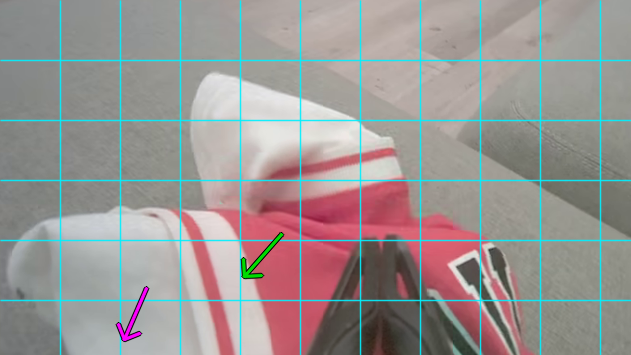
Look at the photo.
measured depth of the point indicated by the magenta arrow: 122 millimetres
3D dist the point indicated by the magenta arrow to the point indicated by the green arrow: 42 millimetres
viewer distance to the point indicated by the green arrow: 116 millimetres
